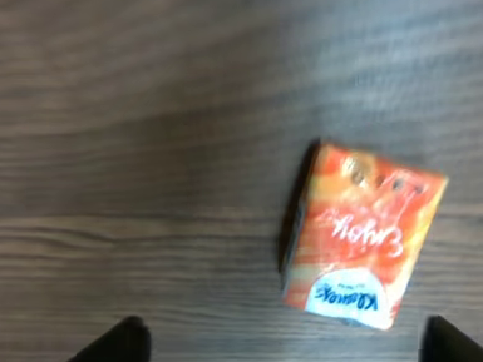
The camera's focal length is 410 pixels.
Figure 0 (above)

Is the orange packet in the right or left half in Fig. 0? right
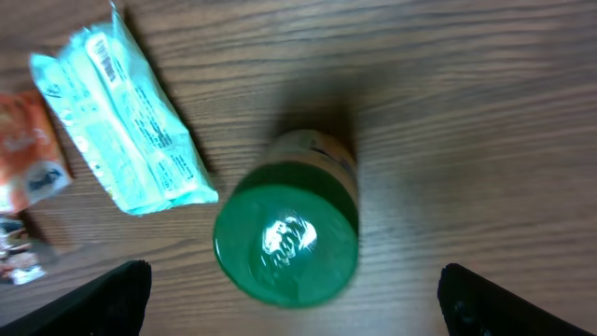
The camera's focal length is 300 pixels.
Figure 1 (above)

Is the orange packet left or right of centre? left
